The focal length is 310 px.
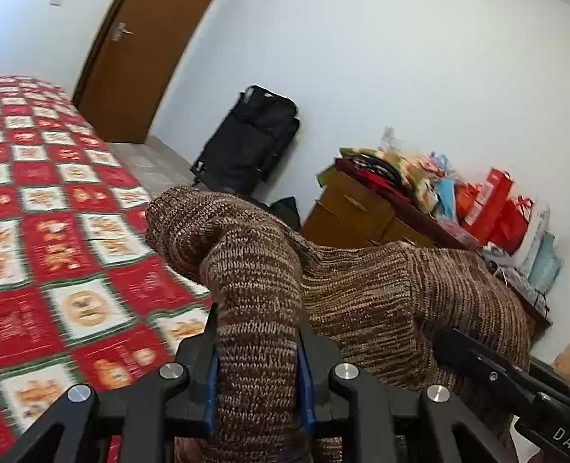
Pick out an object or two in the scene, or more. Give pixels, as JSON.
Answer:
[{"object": "brown knit garment", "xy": [352, 288]}]

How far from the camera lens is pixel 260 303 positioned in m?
0.09

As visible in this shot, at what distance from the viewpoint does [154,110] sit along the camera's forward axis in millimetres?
2289

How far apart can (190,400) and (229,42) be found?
8.079ft

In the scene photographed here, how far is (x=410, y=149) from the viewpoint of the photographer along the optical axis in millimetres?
1446

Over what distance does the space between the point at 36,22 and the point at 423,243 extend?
7.911ft

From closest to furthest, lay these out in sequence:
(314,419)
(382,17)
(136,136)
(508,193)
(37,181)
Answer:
(314,419), (37,181), (508,193), (382,17), (136,136)

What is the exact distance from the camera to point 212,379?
7.7cm

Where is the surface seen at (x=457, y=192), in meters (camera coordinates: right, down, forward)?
(0.812, -0.178, 1.277)

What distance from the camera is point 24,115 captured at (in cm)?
52.9

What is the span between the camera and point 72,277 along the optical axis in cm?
29.5

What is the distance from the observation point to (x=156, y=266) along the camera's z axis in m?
0.39

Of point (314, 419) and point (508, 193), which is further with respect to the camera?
point (508, 193)

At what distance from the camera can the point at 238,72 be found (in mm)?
1989

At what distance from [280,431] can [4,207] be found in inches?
18.30

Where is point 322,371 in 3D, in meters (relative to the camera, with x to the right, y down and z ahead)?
(0.012, 0.041, 0.084)

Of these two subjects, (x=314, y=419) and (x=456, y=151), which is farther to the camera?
(x=456, y=151)

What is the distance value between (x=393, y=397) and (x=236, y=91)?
7.323ft
